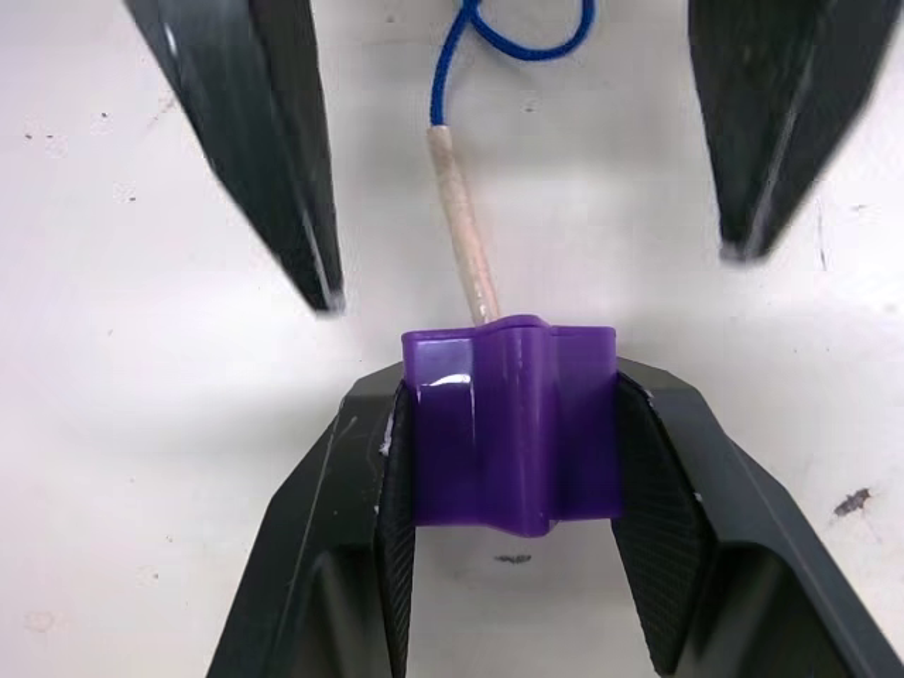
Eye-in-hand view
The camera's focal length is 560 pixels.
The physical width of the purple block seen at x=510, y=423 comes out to 1.2 inches.
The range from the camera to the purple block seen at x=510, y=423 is 3.0 inches.
